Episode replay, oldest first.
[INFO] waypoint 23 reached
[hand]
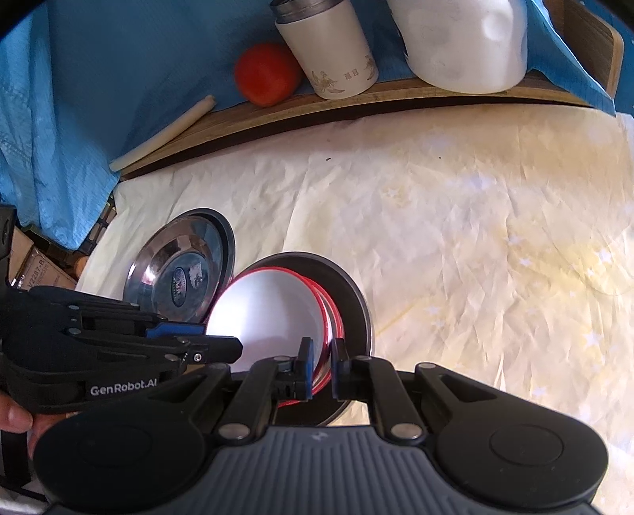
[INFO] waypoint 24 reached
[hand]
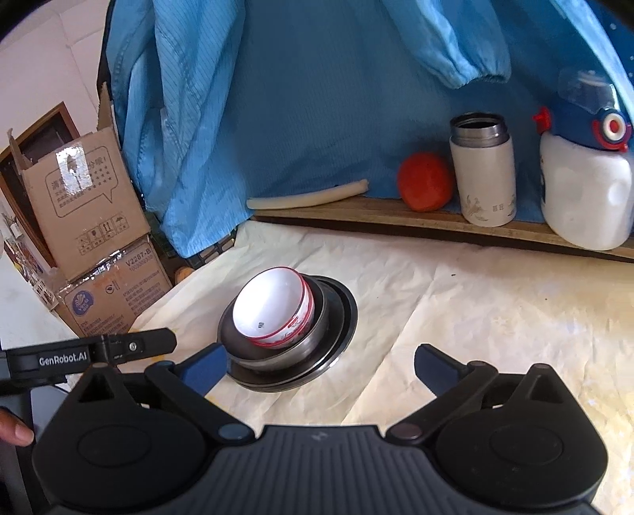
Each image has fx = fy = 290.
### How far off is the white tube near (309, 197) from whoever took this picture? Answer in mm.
417

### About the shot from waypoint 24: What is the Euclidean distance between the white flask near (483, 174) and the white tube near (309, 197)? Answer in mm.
256

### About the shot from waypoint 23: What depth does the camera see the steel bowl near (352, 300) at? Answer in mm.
167

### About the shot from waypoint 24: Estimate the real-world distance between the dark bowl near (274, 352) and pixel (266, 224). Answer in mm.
309

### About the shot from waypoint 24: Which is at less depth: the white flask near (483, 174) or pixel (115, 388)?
pixel (115, 388)

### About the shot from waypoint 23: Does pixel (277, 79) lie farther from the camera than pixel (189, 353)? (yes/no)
Yes.

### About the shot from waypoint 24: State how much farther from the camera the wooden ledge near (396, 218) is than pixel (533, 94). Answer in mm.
156

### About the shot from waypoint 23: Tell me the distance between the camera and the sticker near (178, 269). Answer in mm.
296

